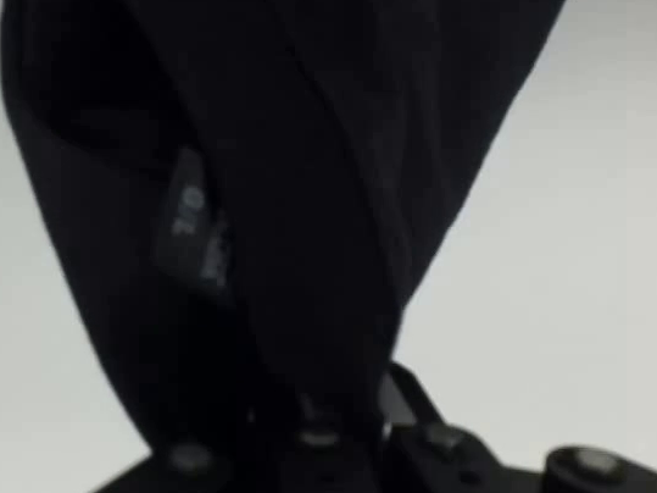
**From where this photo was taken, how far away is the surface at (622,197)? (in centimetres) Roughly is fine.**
98 cm

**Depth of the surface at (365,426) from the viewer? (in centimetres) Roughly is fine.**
14 cm

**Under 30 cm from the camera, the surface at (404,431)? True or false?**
True

